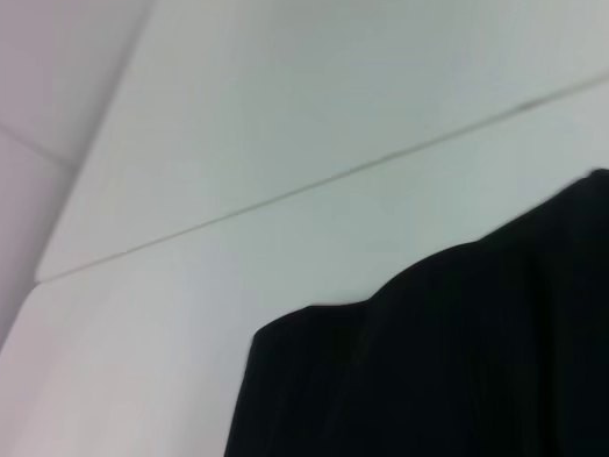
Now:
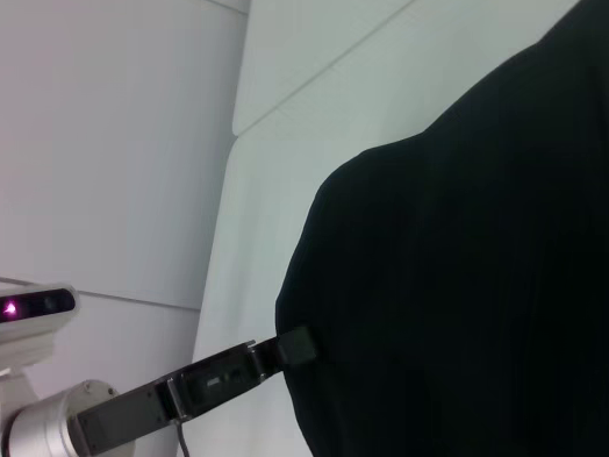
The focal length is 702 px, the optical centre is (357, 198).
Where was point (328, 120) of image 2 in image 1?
[132, 293]
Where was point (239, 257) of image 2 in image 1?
[9, 404]
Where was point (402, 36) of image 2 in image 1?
[212, 242]
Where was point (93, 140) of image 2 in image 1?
out of view
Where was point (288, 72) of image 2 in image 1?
[108, 236]
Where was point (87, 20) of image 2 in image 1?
out of view
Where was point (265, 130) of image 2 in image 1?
[71, 284]
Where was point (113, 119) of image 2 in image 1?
out of view
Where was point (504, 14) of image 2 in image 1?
[289, 254]
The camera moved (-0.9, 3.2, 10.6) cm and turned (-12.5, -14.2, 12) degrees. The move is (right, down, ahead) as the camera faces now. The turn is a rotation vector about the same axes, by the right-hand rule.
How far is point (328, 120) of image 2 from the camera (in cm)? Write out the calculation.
In image 1: (132, 293)
Lens distortion: small
Without the rotation = (132, 293) rotated by (12.5, 14.2, -12) degrees = (321, 163)
Parallax in y = 163 - 120 = 43 px
Pixels from centre = 163 - 198 = -35 px
Depth = (focal length * move down - pixels from centre * move ahead) / parallax = (702 * 3.2 - (-35) * 10.6) / 43 = (2246.4 - (-371)) / 43 = 2617.4 / 43 = 60.9 cm
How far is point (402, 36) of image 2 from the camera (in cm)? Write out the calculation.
In image 1: (212, 242)
Lens distortion: small
Without the rotation = (212, 242) rotated by (12.5, 14.2, -12) degrees = (383, 100)
Parallax in y = 100 - 36 = 64 px
Pixels from centre = 100 - 198 = -98 px
Depth = (focal length * move down - pixels from centre * move ahead) / parallax = (702 * 3.2 - (-98) * 10.6) / 64 = (2246.4 - (-1038.8)) / 64 = 3285.2 / 64 = 51.3 cm
